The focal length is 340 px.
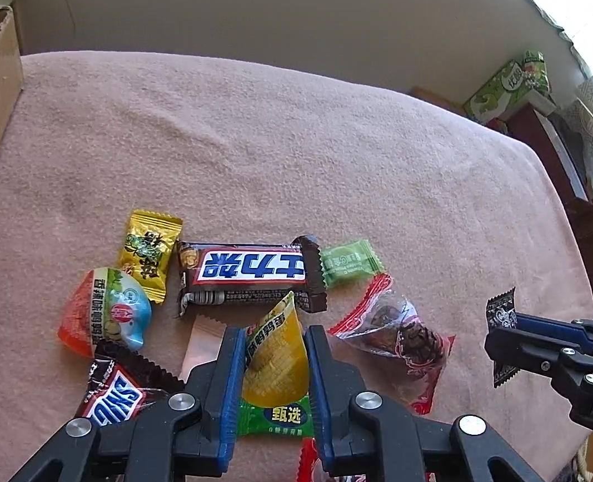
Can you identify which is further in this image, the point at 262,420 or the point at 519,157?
the point at 519,157

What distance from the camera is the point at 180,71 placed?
0.215 metres

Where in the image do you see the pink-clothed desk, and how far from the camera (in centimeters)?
[282,146], 22.2 centimeters

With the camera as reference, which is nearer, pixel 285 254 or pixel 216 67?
pixel 285 254

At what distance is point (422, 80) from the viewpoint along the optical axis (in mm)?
759

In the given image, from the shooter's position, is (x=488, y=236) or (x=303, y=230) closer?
(x=303, y=230)

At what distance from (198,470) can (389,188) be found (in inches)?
8.95

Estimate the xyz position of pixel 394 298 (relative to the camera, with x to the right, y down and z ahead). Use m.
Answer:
(0.055, 0.032, 0.182)

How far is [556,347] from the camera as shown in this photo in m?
0.123

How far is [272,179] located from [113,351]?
5.28 inches

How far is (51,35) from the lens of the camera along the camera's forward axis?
1.450ft

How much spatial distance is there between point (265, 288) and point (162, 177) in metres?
0.087

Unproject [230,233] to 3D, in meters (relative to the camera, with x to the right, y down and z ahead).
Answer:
(-0.036, -0.004, 0.183)

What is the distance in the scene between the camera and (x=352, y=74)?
72.2 cm

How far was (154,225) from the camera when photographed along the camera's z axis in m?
0.165

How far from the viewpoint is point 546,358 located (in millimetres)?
121

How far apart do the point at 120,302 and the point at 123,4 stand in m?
0.593

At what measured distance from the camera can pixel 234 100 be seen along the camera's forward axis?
0.732ft

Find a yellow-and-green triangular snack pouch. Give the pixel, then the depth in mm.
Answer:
(275, 368), 108 mm
